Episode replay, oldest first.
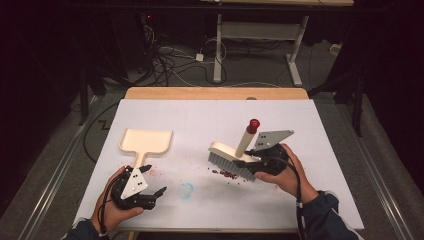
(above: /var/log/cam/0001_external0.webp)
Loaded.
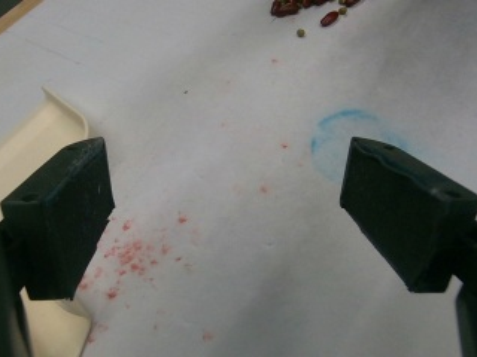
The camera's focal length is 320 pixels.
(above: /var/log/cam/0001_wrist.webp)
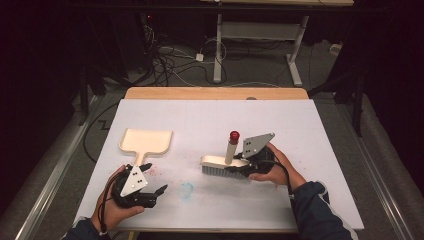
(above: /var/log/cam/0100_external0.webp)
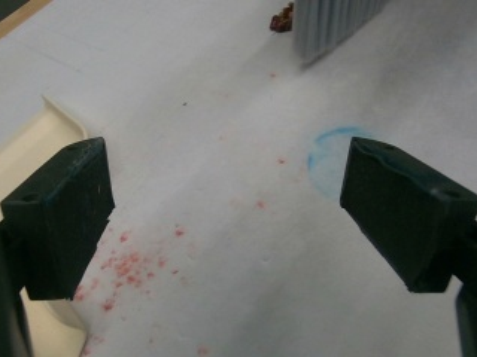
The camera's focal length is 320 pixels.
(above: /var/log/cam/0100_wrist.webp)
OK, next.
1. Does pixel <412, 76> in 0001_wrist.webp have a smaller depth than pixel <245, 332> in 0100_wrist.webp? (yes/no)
no
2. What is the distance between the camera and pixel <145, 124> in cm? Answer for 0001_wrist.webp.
approx. 21.3 cm
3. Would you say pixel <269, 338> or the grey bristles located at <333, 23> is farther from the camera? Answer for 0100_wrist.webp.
the grey bristles located at <333, 23>
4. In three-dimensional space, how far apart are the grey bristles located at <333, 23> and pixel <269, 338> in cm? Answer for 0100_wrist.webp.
approx. 19.2 cm
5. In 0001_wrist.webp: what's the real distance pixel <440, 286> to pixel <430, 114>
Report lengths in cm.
approx. 12.1 cm
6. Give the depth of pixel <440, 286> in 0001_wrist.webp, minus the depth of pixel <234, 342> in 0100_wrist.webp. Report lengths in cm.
-5.7 cm
